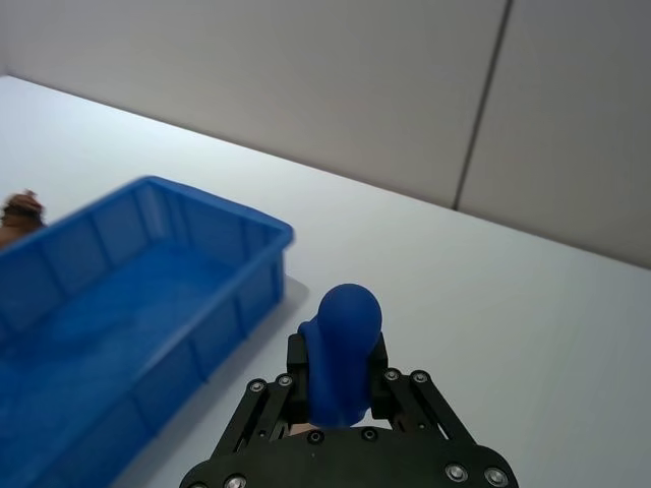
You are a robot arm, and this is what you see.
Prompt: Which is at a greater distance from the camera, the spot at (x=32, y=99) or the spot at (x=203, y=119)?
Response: The spot at (x=32, y=99) sits farther back.

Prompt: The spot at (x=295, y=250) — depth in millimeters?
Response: Depth: 419 mm.

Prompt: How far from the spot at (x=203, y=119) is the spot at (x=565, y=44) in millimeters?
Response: Roughly 483 mm.

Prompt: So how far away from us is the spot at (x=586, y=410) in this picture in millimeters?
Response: Roughly 286 mm from the viewpoint.

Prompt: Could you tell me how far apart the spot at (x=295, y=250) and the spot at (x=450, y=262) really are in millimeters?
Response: I'd say 159 mm.

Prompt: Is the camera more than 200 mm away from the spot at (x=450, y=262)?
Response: Yes.

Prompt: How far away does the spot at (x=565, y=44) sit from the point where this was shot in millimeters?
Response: Depth: 350 mm.

